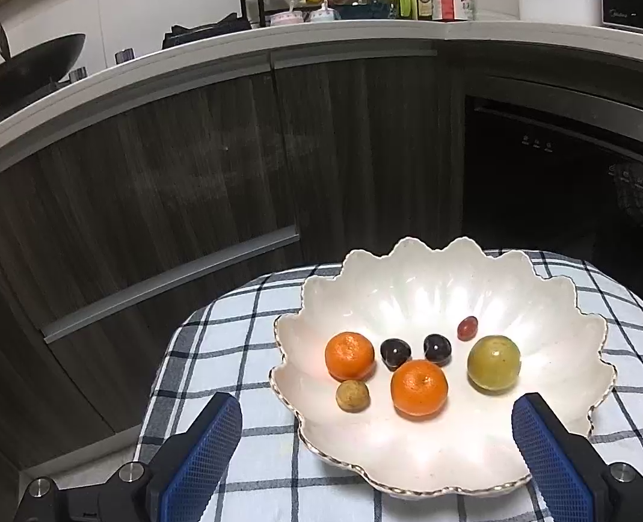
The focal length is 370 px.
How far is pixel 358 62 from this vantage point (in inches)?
25.10

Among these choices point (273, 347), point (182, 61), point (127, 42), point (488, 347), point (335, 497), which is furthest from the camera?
point (127, 42)

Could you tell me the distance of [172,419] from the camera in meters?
0.314

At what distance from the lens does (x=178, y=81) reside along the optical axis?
0.531 m

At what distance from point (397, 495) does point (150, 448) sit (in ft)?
0.773

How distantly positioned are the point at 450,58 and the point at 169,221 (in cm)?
66.8

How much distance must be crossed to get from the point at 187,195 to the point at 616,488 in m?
0.676

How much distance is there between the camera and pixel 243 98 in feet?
1.941

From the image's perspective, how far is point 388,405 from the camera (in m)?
0.296

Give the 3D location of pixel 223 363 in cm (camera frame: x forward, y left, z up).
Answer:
(37.4, 10.7, -10.6)

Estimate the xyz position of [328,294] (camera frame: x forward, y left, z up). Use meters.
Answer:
(0.369, -0.007, -0.033)

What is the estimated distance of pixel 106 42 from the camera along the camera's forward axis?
829 millimetres

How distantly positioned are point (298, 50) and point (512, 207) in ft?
1.738

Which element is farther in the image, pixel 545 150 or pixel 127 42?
pixel 127 42

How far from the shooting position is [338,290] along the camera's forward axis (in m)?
0.376

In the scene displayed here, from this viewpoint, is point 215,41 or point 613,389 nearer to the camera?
point 613,389

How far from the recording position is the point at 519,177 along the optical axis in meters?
0.652

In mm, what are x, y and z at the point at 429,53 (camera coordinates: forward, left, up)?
(676, -210, 450)

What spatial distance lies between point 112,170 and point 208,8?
0.722 meters

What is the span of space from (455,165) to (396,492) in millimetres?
784

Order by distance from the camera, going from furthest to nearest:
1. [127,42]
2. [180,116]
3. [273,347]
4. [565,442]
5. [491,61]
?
[127,42]
[491,61]
[180,116]
[273,347]
[565,442]

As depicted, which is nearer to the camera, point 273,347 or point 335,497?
point 335,497

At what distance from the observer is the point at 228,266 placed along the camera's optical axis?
72.1cm
